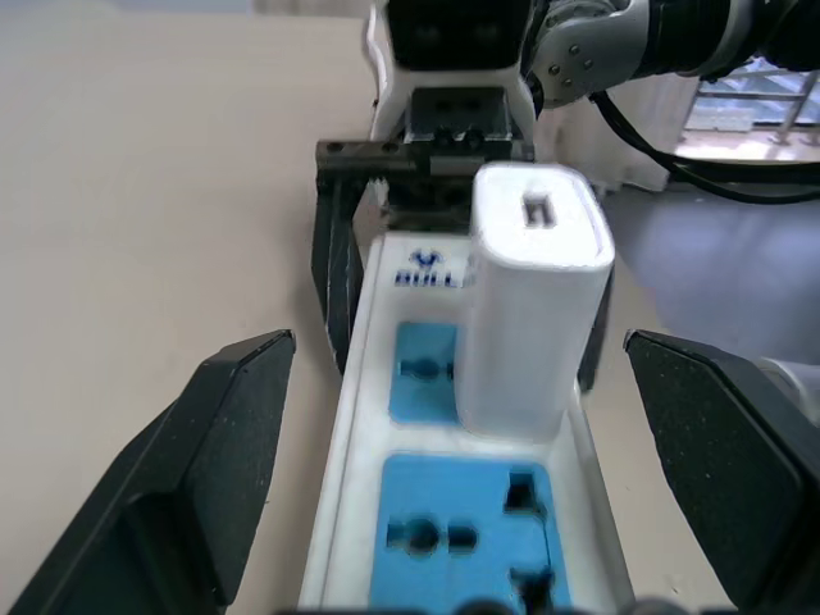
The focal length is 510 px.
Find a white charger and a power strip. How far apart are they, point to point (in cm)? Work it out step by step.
White charger: pixel (536, 308), depth ≈ 9.5 cm
Power strip: pixel (475, 514), depth ≈ 10.2 cm
Offset across the image ≈ 4.3 cm
Depth offset = 10.2 − 9.5 = 0.7 cm
Straight-line distance = √(offset across the image² + depth offset²) = √(4.3² + 0.7²) = 4.4 cm
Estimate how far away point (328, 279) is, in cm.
17.0
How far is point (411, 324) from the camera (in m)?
0.14
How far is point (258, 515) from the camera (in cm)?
8.2
